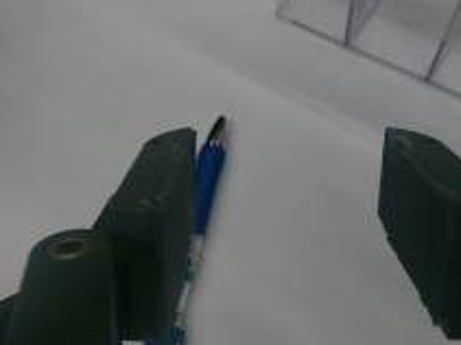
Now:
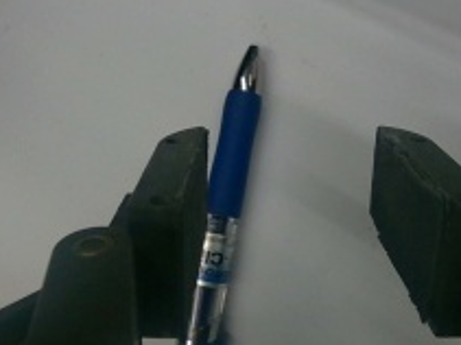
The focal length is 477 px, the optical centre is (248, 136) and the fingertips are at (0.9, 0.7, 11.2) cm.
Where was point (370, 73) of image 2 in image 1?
[303, 143]
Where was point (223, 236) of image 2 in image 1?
[193, 245]
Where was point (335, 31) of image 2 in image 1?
[279, 113]
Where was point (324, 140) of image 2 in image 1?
[269, 187]
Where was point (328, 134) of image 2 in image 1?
[272, 182]
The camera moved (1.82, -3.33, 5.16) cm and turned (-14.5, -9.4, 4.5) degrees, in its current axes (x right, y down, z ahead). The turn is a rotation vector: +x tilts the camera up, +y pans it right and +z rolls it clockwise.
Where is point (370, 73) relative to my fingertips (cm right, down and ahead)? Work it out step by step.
Same point in image 1: (303, 143)
Lens distortion: small
With the camera's turn undone = (303, 143) rotated by (14.5, 9.4, -4.5) degrees = (383, 10)
Disparity in y = 10 - 73 = -63 px
Pixels from centre = 10 - 136 = -126 px
Depth = (focal length · move down - pixels from centre · move ahead) / disparity = (477 · (-3.33) - (-126) · 5.16) / (-63) = (-1588.41 - (-650.16)) / (-63) = -938.25 / (-63) = 14.9 cm
Right of the camera = (x - centre x) · depth / focal length = (370 - 248) · 14.9 / 477 = 3.8 cm
Down from the camera = (y - centre y) · depth / focal length = (73 - 136) · 14.9 / 477 = -2.0 cm
From the fingertips = (right, down, depth) - fingertips = (3.8, -2.0, 14.9) - (0.9, 0.7, 11.2) = (2.9, -2.7, 3.7) cm
If I closed now, would that point be between the fingertips? no
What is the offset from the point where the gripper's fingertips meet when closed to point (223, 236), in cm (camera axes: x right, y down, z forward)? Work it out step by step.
Same point in image 1: (193, 245)
Lens distortion: small
With the camera's turn undone = (193, 245) rotated by (14.5, 9.4, -4.5) degrees = (276, 123)
Disparity in y = 123 - 236 = -113 px
Pixels from centre = 123 - 136 = -13 px
Depth = (focal length · move down - pixels from centre · move ahead) / disparity = (477 · (-3.33) - (-13) · 5.16) / (-113) = (-1588.41 - (-67.08)) / (-113) = -1521.33 / (-113) = 13.5 cm
Right of the camera = (x - centre x) · depth / focal length = (223 - 248) · 13.5 / 477 = -0.7 cm
Down from the camera = (y - centre y) · depth / focal length = (236 - 136) · 13.5 / 477 = 2.8 cm
From the fingertips = (right, down, depth) - fingertips = (-0.7, 2.8, 13.5) - (0.9, 0.7, 11.2) = (-1.6, 2.1, 2.3) cm
If I closed now, would that point be between the fingertips? no
